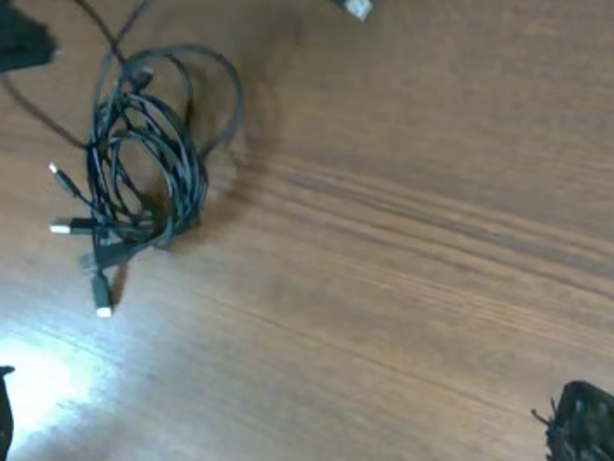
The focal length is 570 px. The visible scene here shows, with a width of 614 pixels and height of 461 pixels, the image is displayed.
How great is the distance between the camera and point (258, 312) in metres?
0.372

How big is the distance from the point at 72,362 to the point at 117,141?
0.565 feet

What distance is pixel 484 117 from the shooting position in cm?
32.6

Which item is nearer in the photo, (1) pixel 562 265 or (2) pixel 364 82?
(1) pixel 562 265

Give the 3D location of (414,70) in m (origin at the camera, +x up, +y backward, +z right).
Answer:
(0.098, -0.343, 0.066)

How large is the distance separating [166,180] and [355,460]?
22.6 centimetres

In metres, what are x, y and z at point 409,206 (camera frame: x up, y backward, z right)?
(0.015, -0.339, 0.061)

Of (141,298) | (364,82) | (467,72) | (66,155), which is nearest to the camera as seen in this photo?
(467,72)

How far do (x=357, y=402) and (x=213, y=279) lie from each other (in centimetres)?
12.5

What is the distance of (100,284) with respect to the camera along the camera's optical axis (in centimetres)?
42.2

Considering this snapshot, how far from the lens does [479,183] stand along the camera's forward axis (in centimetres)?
32.4

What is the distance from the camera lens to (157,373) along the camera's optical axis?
0.399 metres

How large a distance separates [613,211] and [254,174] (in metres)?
0.213

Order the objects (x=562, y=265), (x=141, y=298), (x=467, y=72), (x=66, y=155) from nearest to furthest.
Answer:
(x=562, y=265) → (x=467, y=72) → (x=141, y=298) → (x=66, y=155)

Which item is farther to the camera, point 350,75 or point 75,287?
point 75,287

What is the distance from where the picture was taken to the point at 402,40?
347 millimetres

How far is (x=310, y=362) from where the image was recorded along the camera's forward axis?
356mm

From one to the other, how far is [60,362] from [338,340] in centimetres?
22.9

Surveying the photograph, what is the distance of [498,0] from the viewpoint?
12.87 inches

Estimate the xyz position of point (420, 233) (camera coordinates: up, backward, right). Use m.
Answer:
(-0.002, -0.336, 0.066)

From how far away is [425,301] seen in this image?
332 millimetres

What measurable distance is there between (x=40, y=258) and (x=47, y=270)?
0.52 inches

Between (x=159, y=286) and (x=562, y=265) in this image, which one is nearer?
(x=562, y=265)
